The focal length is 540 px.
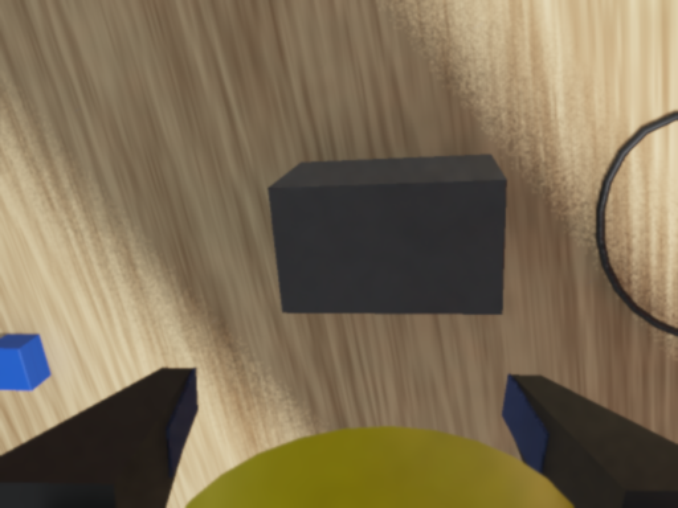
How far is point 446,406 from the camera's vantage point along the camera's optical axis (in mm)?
374

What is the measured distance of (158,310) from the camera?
386 millimetres

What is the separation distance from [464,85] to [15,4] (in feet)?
0.90

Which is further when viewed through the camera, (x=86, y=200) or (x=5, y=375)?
(x=5, y=375)

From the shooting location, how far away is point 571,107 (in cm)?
29.8

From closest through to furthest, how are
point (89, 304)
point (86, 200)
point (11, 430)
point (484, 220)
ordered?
point (484, 220) → point (86, 200) → point (89, 304) → point (11, 430)

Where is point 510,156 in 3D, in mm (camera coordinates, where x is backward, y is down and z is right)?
(-311, -56, 99)

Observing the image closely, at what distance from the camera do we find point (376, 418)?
0.39 metres

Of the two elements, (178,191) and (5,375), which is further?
(5,375)

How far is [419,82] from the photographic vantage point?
1.004 ft

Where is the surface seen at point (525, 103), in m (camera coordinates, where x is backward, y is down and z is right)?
(-0.301, -0.084, 0.103)

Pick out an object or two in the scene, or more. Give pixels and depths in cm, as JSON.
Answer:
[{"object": "box", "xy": [391, 236], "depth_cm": 26.2}, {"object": "block", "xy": [23, 363], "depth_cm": 39.3}]

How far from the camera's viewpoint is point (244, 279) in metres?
0.37

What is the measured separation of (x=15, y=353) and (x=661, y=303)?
1.425ft

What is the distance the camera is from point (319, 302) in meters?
0.28

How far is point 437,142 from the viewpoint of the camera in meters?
0.32

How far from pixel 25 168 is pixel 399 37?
0.26 m

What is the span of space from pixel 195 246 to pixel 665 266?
11.51 inches
